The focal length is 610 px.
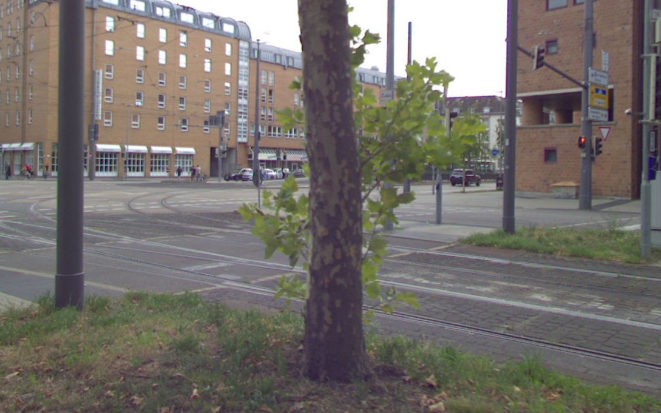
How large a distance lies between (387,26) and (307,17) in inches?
480

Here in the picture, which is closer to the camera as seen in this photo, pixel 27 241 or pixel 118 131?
pixel 27 241

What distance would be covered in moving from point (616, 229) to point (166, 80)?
231 feet

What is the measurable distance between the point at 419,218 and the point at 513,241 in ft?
25.4

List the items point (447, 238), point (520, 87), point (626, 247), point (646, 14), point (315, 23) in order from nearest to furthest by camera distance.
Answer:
point (315, 23)
point (646, 14)
point (626, 247)
point (447, 238)
point (520, 87)

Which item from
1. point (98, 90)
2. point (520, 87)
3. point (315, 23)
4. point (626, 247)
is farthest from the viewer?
point (98, 90)

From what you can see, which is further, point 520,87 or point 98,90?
point 98,90

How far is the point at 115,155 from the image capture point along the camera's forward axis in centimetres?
7159

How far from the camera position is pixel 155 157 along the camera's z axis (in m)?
76.4

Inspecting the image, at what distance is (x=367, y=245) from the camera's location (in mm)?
12495

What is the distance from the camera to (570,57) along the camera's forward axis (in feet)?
121

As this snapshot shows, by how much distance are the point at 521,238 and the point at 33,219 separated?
1309cm

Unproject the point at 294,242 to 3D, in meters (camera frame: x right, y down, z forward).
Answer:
(-0.78, 0.73, 12.78)

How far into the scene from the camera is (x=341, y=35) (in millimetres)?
3232

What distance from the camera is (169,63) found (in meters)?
76.6

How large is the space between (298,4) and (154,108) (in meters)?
76.0

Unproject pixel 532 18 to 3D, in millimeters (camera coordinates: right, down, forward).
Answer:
(12821, -11729, 38650)

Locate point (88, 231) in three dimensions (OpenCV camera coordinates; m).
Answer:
(-5.83, 0.58, 14.35)

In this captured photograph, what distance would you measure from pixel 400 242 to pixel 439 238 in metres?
1.19

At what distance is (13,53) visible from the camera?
231 feet

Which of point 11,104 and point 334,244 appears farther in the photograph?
point 11,104

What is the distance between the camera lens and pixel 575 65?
36.7 metres

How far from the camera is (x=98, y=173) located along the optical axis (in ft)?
229
